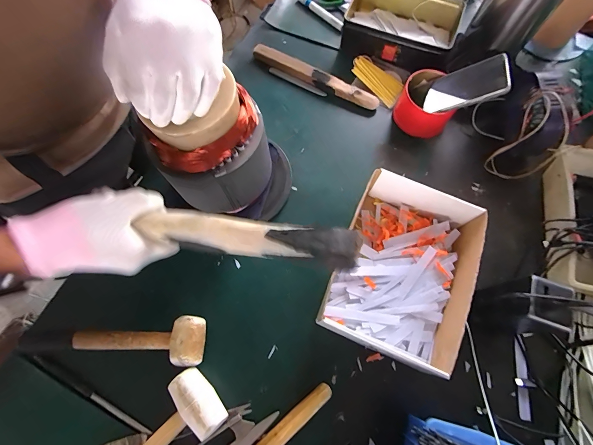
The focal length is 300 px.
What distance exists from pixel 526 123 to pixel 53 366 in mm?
816

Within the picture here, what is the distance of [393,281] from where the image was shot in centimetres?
44.3

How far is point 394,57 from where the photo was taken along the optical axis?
60.6 cm

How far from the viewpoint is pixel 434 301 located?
42.4cm

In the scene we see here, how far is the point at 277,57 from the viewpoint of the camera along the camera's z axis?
1.996 feet

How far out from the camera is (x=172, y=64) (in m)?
0.260

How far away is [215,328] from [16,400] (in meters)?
0.289

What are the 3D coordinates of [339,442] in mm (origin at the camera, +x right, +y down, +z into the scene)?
(57, 293, 391)

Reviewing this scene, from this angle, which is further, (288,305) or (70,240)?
(288,305)

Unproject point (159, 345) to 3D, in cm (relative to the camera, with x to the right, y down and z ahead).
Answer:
(-18.8, 16.9, 40.4)

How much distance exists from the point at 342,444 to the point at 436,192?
0.375 m

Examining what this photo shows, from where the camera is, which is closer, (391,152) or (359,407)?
(359,407)

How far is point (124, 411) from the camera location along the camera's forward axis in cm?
39.8

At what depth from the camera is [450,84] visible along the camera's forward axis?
1.744ft

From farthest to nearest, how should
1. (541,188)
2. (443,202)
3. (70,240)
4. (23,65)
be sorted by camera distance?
1. (541,188)
2. (443,202)
3. (70,240)
4. (23,65)

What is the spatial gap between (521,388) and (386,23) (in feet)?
2.352

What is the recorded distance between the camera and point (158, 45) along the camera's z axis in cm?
25.4

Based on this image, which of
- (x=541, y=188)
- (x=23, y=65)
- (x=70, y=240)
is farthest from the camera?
(x=541, y=188)

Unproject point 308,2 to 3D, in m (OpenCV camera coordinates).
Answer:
(0.027, -0.511, 0.687)

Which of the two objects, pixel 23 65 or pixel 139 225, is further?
pixel 139 225

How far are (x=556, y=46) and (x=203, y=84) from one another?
79.0 cm

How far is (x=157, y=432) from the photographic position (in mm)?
382

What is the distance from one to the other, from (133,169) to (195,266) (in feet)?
0.801
